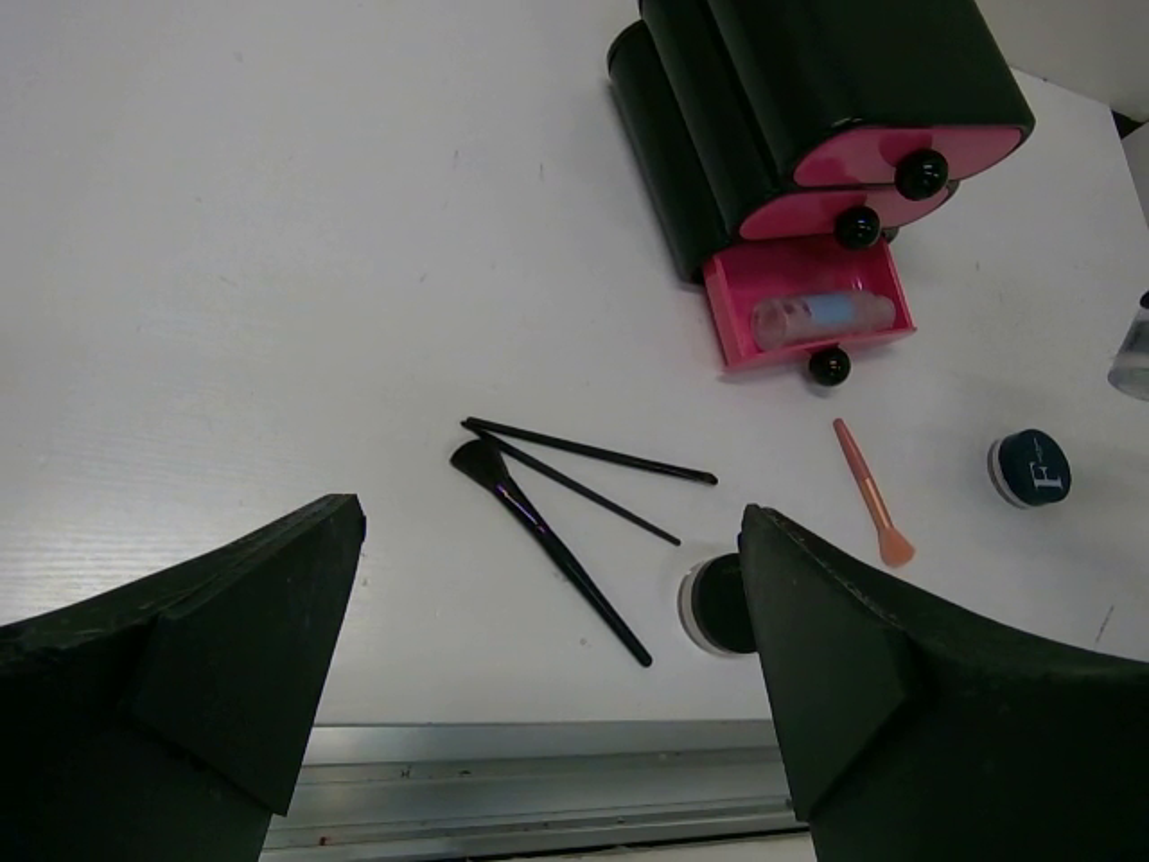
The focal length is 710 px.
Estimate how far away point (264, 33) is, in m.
0.469
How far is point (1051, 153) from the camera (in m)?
0.774
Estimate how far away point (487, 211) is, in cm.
48.8
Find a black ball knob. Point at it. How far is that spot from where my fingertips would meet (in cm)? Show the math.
Where the fingertips would meet: pixel (545, 516), depth ≈ 14.9 cm
Black ball knob: pixel (923, 171), depth ≈ 42.0 cm
Ahead = object depth - fingertip depth = 42.0 - 14.9 = 27.1 cm
Right of the fingertips ≈ 21.6 cm
Down from the fingertips ≈ -17.6 cm
Total distance = √(ahead² + right² + down²) = √(27.1² + 21.6² + (-17.6)²) = 38.9 cm
